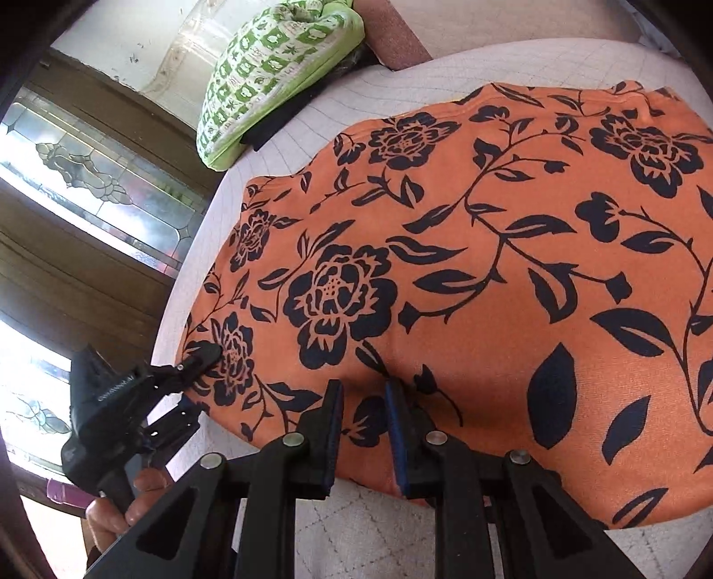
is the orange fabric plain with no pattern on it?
no, it's covered in dark flowers and leaves.
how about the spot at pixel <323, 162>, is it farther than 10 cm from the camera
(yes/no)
Yes
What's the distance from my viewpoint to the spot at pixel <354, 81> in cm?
38.2
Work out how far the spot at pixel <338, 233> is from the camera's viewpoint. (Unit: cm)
17.3
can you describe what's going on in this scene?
a piece of orange fabric with a dark floral print is spread over a pale quilted surface, with black gripper jaws in front of it. a hand is holding another black device at the left, near a brown door with decorative glass panels. a green and white patterned cloth item sits toward the top.
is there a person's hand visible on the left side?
yes, partly visible
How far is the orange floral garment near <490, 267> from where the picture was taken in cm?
10.9
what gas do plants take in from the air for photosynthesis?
plants take in carbon dioxide.
